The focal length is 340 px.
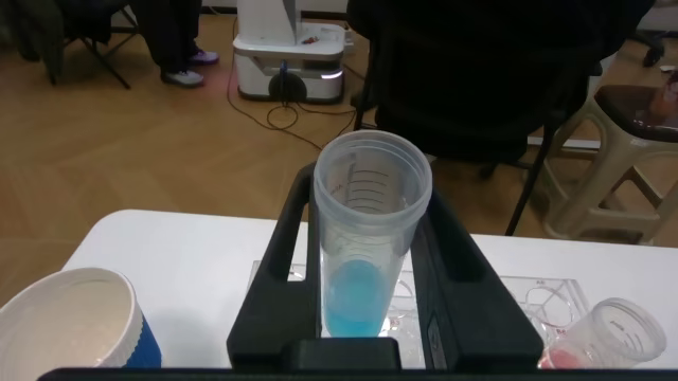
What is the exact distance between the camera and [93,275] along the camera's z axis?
21.5cm

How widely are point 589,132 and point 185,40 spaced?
2.187 meters

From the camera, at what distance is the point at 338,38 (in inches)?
71.23

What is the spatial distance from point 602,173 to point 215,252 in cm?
123.8

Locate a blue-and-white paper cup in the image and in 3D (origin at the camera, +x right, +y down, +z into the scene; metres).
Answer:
(69,333), at (-0.150, 0.083, 0.193)

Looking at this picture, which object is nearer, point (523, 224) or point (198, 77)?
point (523, 224)

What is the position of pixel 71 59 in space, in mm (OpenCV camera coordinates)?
(-1635, -810, 2117)

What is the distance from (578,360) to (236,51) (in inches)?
71.17

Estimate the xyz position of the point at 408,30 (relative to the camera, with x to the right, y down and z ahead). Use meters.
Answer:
(0.158, -0.333, 0.713)

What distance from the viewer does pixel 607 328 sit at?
17.2 cm

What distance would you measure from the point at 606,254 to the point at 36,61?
2744mm

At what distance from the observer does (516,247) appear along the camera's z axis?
1.161 feet

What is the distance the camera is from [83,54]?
7.116 ft

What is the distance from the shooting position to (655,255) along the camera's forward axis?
35.1 cm

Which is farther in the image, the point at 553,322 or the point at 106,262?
the point at 106,262

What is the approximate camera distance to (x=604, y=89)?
1.143 meters

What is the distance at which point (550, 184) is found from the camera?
1.291 meters

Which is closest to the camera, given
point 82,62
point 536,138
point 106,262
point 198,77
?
point 106,262
